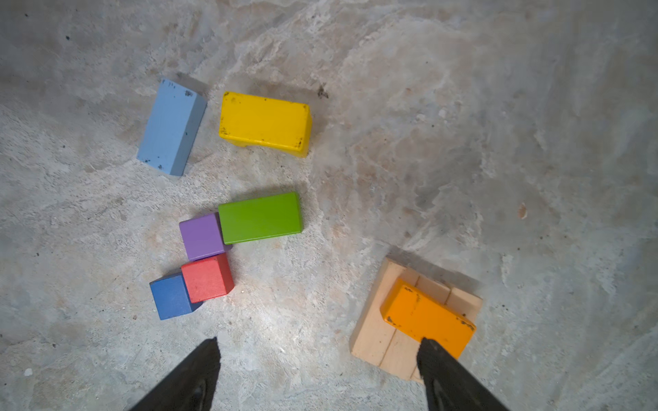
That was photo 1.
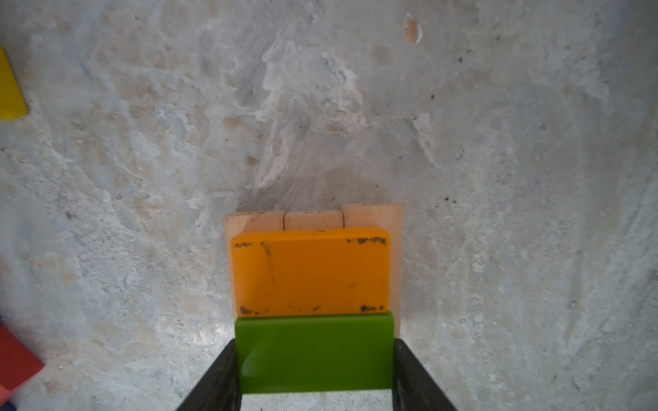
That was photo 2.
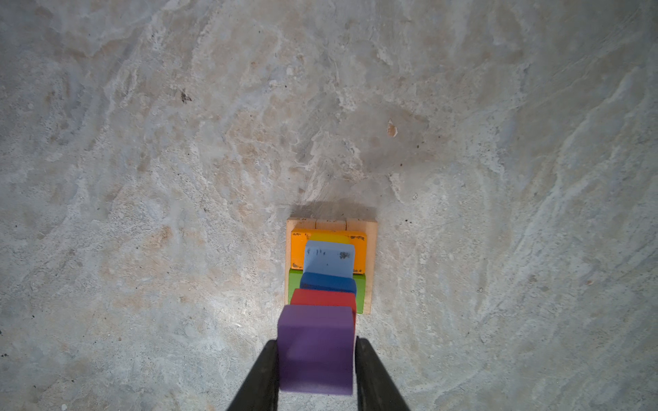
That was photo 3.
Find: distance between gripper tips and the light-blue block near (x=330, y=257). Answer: 49 mm
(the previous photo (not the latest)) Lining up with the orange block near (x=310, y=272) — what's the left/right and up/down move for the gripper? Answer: 2 mm to the left, then 34 mm up
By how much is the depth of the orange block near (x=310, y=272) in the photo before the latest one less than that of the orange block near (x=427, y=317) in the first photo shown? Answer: 76 mm
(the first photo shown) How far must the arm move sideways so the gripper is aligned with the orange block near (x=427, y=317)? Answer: 78 mm to the right
